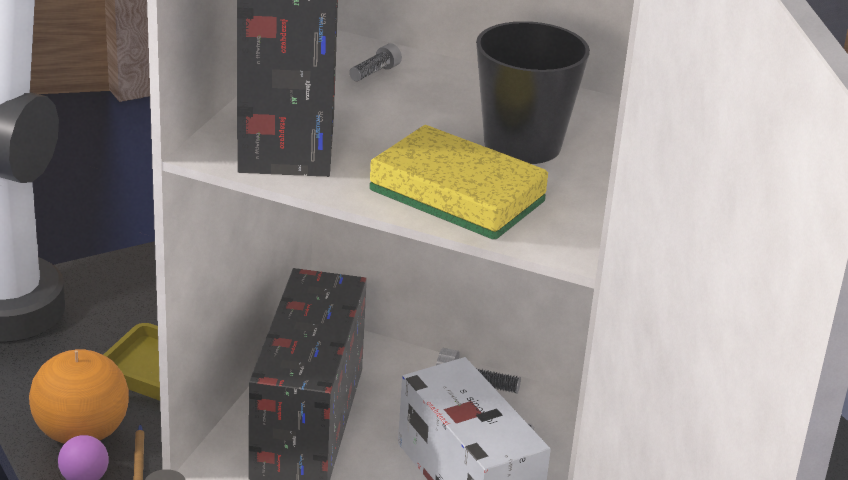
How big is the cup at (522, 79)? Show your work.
Real size ~ 10.1 cm
Edge pixels: (501, 152), (539, 23)
Size in the image = sqrt((539 - 501)**2 + (152 - 23)**2) = 134 px
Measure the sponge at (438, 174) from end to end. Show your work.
Real size ~ 11.1 cm
Edge pixels: (382, 153), (532, 209)
Size in the image = sqrt((532 - 382)**2 + (209 - 153)**2) = 160 px
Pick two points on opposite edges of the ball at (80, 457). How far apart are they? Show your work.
Real size ~ 3.8 cm
Edge pixels: (58, 457), (107, 457)
Size in the image = 107 - 58 = 49 px
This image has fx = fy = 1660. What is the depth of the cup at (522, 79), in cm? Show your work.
Depth = focal length * real size / size in the image = 1660 * 10.1 / 134 = 125.1 cm
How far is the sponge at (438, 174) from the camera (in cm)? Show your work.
Depth = focal length * real size / size in the image = 1660 * 11.1 / 160 = 115.2 cm
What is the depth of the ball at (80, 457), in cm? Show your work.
Depth = focal length * real size / size in the image = 1660 * 3.8 / 49 = 128.7 cm
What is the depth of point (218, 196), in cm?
128.7
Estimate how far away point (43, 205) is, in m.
3.376
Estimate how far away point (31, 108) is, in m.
1.398
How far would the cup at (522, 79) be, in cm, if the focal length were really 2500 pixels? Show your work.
Depth = focal length * real size / size in the image = 2500 * 10.1 / 134 = 188.4 cm
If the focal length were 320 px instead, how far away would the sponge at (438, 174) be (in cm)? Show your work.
Depth = focal length * real size / size in the image = 320 * 11.1 / 160 = 22.2 cm
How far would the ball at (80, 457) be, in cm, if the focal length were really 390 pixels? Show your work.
Depth = focal length * real size / size in the image = 390 * 3.8 / 49 = 30.2 cm
